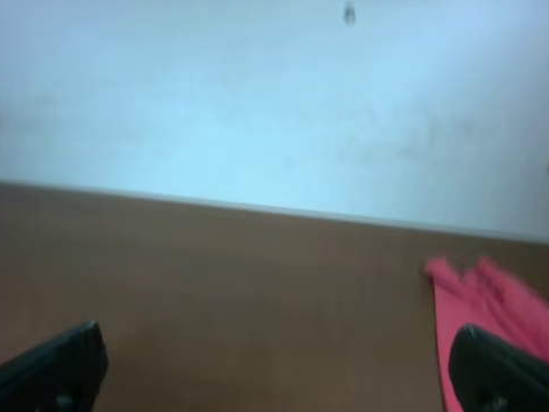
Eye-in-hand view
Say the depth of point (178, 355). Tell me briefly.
15.4 inches.
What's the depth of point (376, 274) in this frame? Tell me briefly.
That's 20.8 inches.
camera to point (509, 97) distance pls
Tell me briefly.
Looks like 21.5 inches.
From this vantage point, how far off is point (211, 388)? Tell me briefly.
Roughly 14.0 inches.
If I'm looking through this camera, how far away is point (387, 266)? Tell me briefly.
21.5 inches or so.
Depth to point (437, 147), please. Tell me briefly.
The camera is 23.6 inches from point (437, 147).
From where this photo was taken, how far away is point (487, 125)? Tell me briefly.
Approximately 22.4 inches.
